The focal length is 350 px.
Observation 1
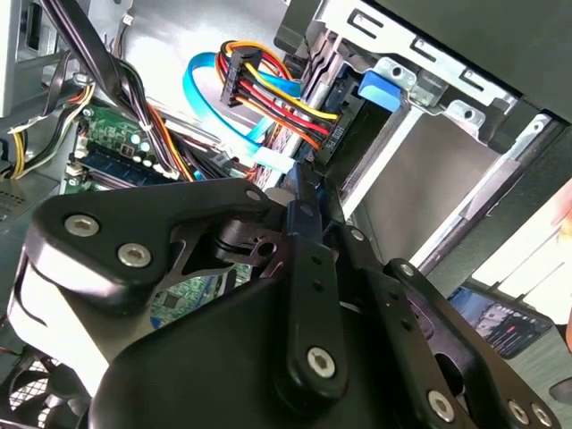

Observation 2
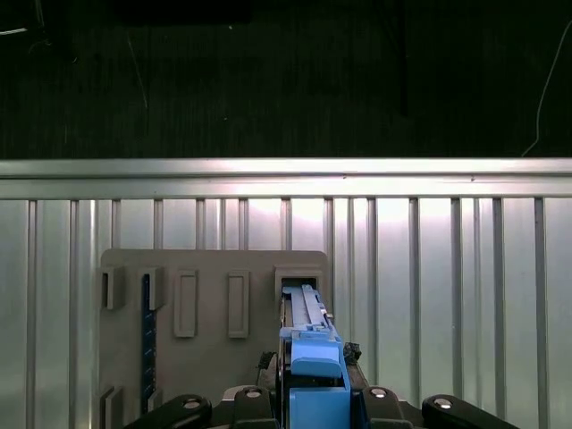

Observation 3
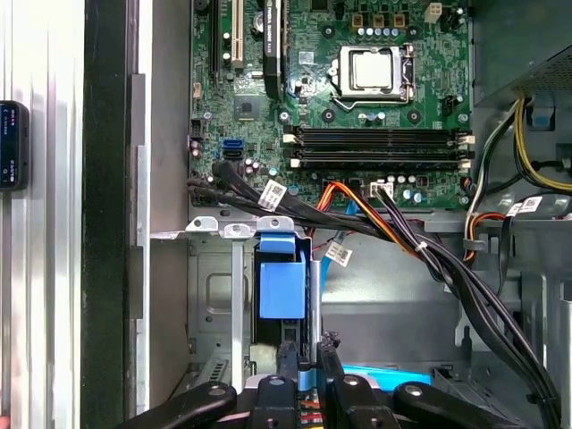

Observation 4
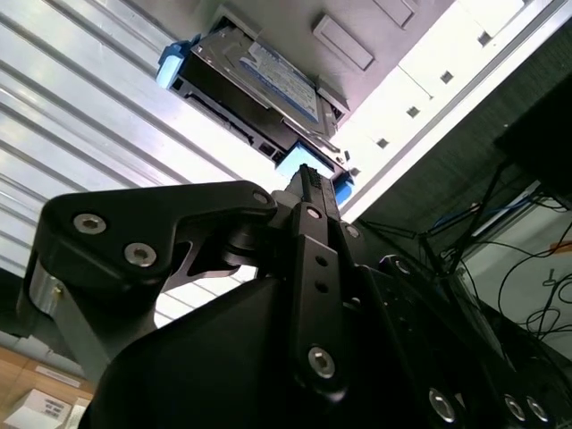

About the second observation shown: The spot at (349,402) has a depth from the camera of 11 cm.
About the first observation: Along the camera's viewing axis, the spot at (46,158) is 31 cm out.
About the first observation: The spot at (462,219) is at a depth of 16 cm.
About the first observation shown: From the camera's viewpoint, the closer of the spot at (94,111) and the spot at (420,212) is the spot at (420,212).
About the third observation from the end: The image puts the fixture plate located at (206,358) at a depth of 32 cm.
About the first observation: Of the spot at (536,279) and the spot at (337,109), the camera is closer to the spot at (337,109).
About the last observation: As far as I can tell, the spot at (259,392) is 6 cm from the camera.
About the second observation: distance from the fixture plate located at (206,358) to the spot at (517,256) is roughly 30 cm
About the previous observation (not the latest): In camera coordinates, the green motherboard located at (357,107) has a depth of 31 cm.
